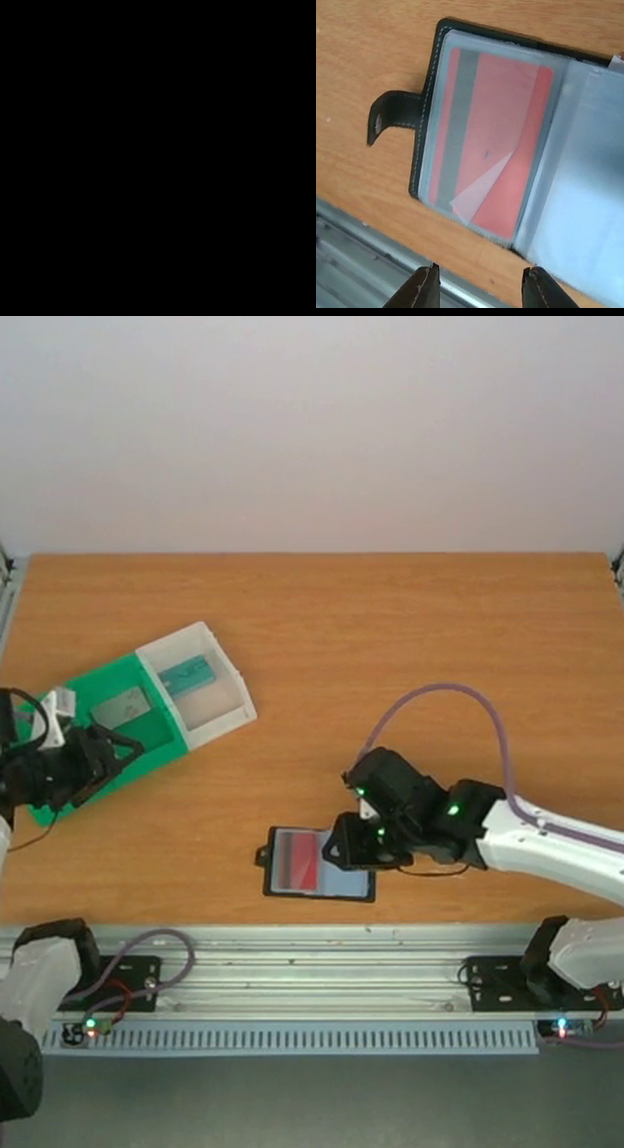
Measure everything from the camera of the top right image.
Q: what's the forward distance to the open card holder seen at (585,176) from the fingertips along the tool axis
A: 56 millimetres
Q: Need to align with the red-pink card seen at (494,144): what's my horizontal and vertical correction?
A: right by 6 millimetres and up by 9 millimetres
Q: sideways offset the open card holder seen at (585,176) vs gripper
A: right by 44 millimetres
Q: vertical gripper-frame offset to the open card holder seen at (585,176)?
A: up by 5 millimetres
